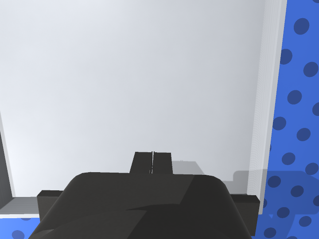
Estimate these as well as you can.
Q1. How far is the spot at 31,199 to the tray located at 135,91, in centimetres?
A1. 16.6 centimetres

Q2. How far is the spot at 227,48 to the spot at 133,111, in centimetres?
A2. 11.0 centimetres

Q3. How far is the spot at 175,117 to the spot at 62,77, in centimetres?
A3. 12.0 centimetres

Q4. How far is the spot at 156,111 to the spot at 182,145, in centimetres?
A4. 4.6 centimetres

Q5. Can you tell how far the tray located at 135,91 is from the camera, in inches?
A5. 9.1 inches

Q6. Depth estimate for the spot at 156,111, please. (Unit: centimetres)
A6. 23.6 centimetres

